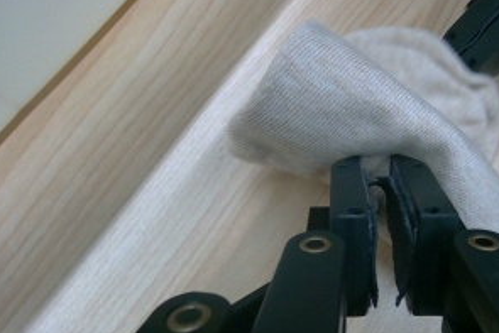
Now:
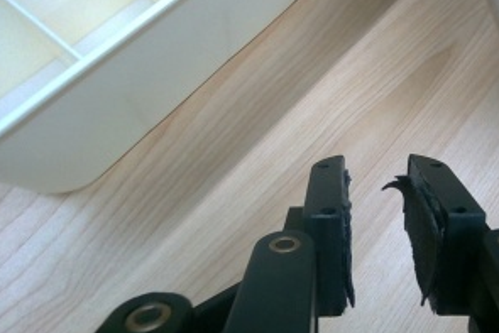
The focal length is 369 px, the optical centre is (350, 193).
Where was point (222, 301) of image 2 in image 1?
on the gripper
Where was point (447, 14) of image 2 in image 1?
out of view
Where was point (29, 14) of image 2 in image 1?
out of view
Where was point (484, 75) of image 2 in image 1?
hidden
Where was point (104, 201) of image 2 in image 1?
out of view
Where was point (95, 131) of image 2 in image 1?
out of view
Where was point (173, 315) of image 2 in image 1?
on the gripper
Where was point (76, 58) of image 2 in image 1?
out of view
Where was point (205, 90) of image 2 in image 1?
out of view
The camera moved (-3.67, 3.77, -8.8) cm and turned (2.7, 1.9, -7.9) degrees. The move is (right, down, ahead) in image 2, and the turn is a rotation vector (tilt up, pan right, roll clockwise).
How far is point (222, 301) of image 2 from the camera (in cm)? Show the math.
Match in image 1: it moves with the camera, so can't triangulate
Depth by eye ≈ 7.3 cm
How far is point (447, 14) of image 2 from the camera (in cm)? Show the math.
Match in image 1: out of view, so can't triangulate
Depth by eye ≈ 25.4 cm
